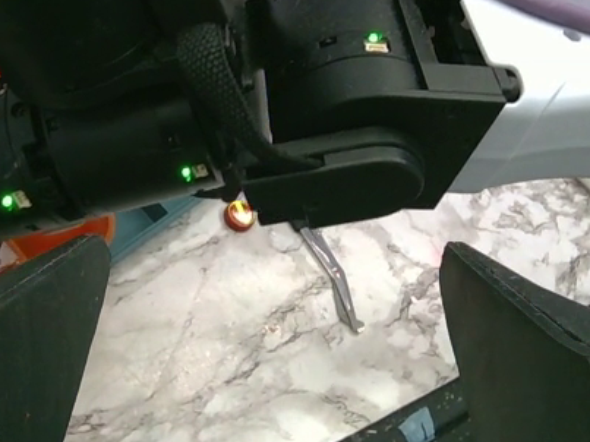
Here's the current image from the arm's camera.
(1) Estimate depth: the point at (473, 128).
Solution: 7 in.
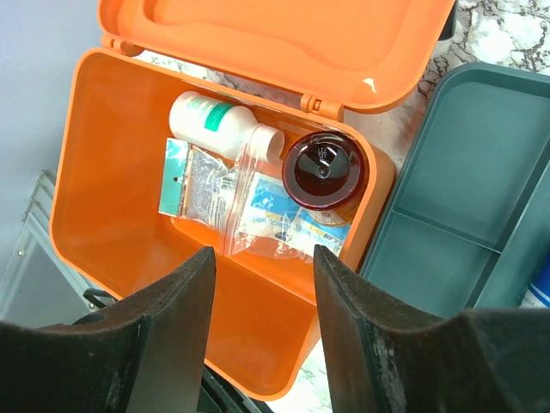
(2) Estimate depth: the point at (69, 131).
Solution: 9 in.
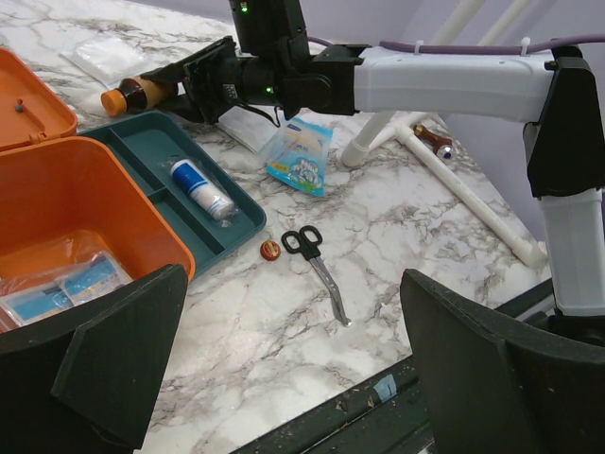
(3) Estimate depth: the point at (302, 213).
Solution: 21 in.
